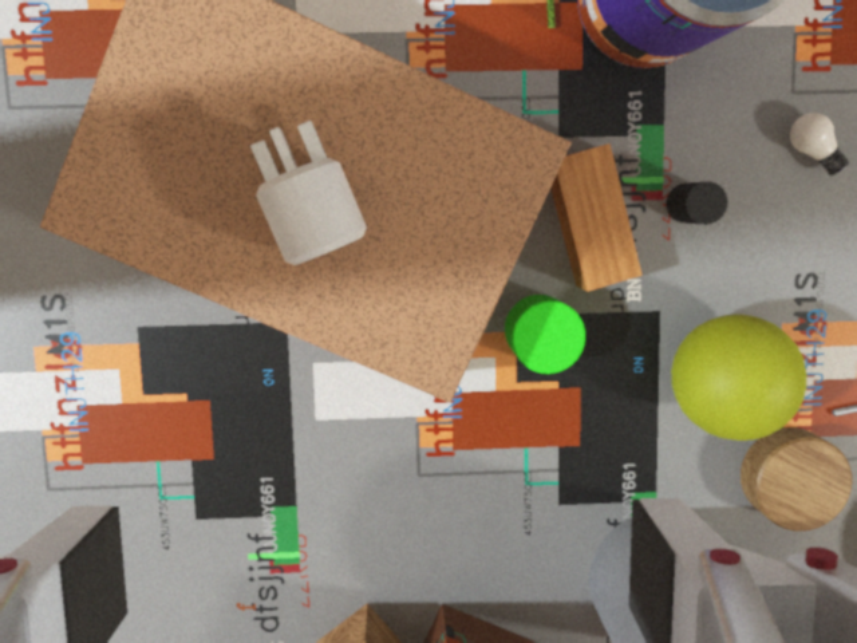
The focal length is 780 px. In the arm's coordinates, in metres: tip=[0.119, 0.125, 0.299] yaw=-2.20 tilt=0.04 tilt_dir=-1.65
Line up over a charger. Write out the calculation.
Charger: pixel (307, 200)
Spot straight below the gripper: (387, 349)
Error right in the image ≈ -0.031 m
Error up in the image ≈ 0.069 m
Image right, in the arm's axes = (cos(yaw), sin(yaw)) = (cos(-2.20), sin(-2.20)) = (-0.589, -0.808)
Image up, in the arm's axes = (-sin(yaw), cos(yaw)) = (0.808, -0.589)
Move = error right × image right + error up × image up = -0.031 × (-0.589, -0.808) + 0.069 × (0.808, -0.589) = (0.074, -0.016) m
Goal = tip + move = (0.119, 0.125) + (0.074, -0.016) = (0.193, 0.109) m
Distance to move = √(0.074² + (-0.016)²) = 0.076 m
Lined up already (within 0.02 m)? 0.076 ≥ 0.02, so no
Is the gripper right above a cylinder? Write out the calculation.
Cylinder: pixel (544, 334)
Spot straight below the gripper: (387, 349)
Error right in the image ≈ 0.082 m
Error up in the image ≈ -0.001 m
Image right, in the arm's axes = (cos(yaw), sin(yaw)) = (cos(-2.20), sin(-2.20)) = (-0.589, -0.808)
Image up, in the arm's axes = (-sin(yaw), cos(yaw)) = (0.808, -0.589)
Move = error right × image right + error up × image up = 0.082 × (-0.589, -0.808) + (-0.001) × (0.808, -0.589) = (-0.049, -0.066) m
Goal = tip + move = (0.119, 0.125) + (-0.049, -0.066) = (0.070, 0.059) m
Distance to move = √((-0.049)² + (-0.066)²) = 0.082 m
Lined up (within 0.02 m)? 0.082 ≥ 0.02, so no
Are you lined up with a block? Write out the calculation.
Block: pixel (595, 220)
Spot straight below the gripper: (387, 349)
Error right in the image ≈ 0.109 m
Error up in the image ≈ 0.058 m
Image right, in the arm's axes = (cos(yaw), sin(yaw)) = (cos(-2.20), sin(-2.20)) = (-0.589, -0.808)
Image up, in the arm's axes = (-sin(yaw), cos(yaw)) = (0.808, -0.589)
Move = error right × image right + error up × image up = 0.109 × (-0.589, -0.808) + 0.058 × (0.808, -0.589) = (-0.017, -0.122) m
Goal = tip + move = (0.119, 0.125) + (-0.017, -0.122) = (0.102, 0.003) m
Distance to move = √((-0.017)² + (-0.122)²) = 0.123 m
Lined up (within 0.02 m)? 0.123 ≥ 0.02, so no
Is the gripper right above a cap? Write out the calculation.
Cap: pixel (696, 202)
Spot straight below the gripper: (387, 349)
Error right in the image ≈ 0.160 m
Error up in the image ≈ 0.066 m
Image right, in the arm's axes = (cos(yaw), sin(yaw)) = (cos(-2.20), sin(-2.20)) = (-0.589, -0.808)
Image up, in the arm's axes = (-sin(yaw), cos(yaw)) = (0.808, -0.589)
Move = error right × image right + error up × image up = 0.160 × (-0.589, -0.808) + 0.066 × (0.808, -0.589) = (-0.041, -0.168) m
Goal = tip + move = (0.119, 0.125) + (-0.041, -0.168) = (0.078, -0.043) m
Distance to move = √((-0.041)² + (-0.168)²) = 0.173 m
Lined up (within 0.02 m)? 0.173 ≥ 0.02, so no
